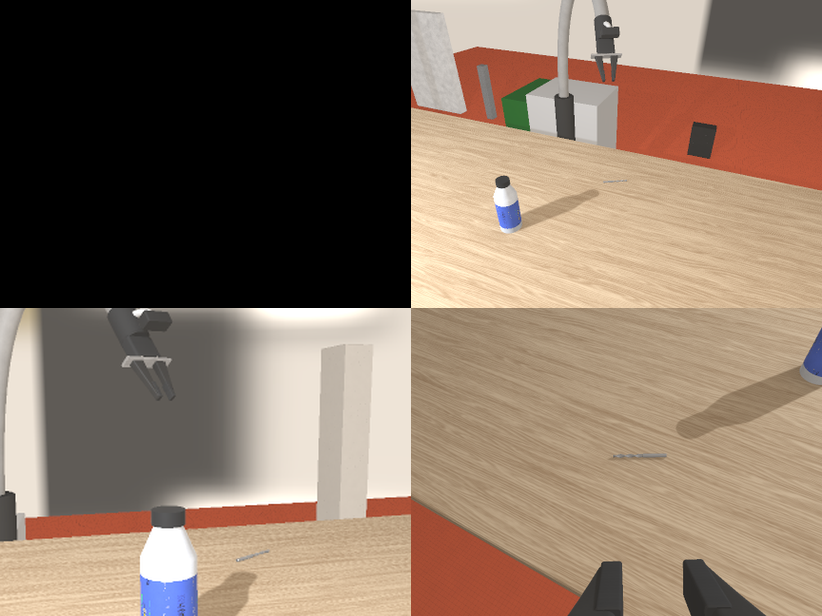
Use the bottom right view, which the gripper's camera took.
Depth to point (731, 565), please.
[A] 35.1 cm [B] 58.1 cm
A
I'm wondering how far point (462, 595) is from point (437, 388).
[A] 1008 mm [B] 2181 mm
A
